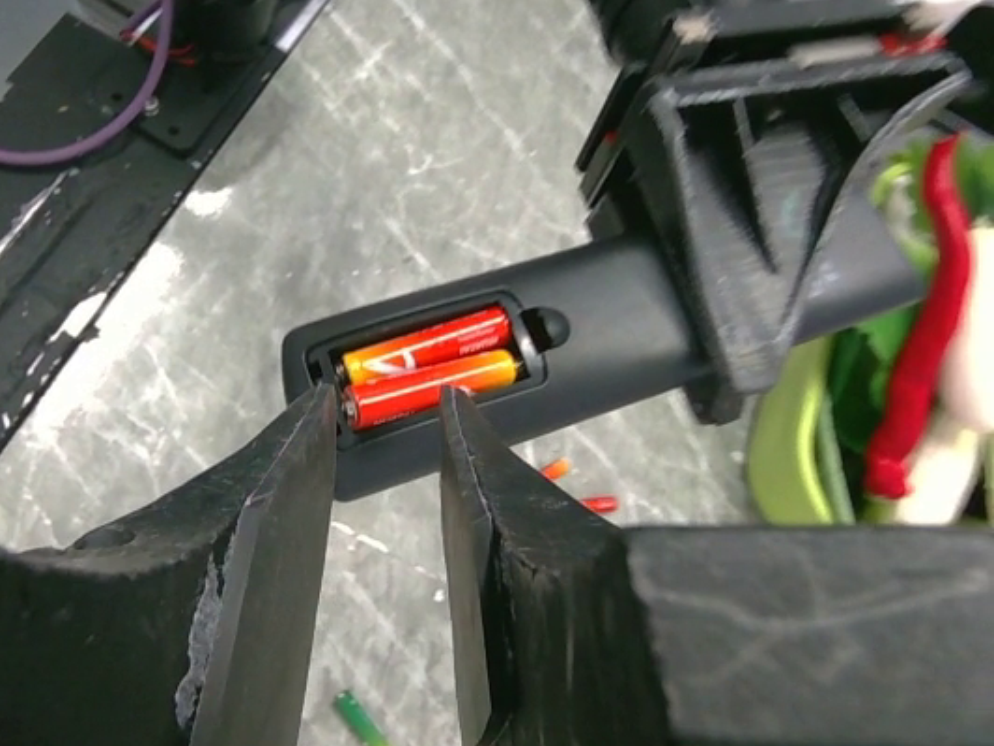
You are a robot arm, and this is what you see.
Prompt: Does the green battery lie left or right of the jaws?
Response: left

Prompt: what is distance of the green battery to the camera
Give it in cm. Just the number.
Response: 39.8

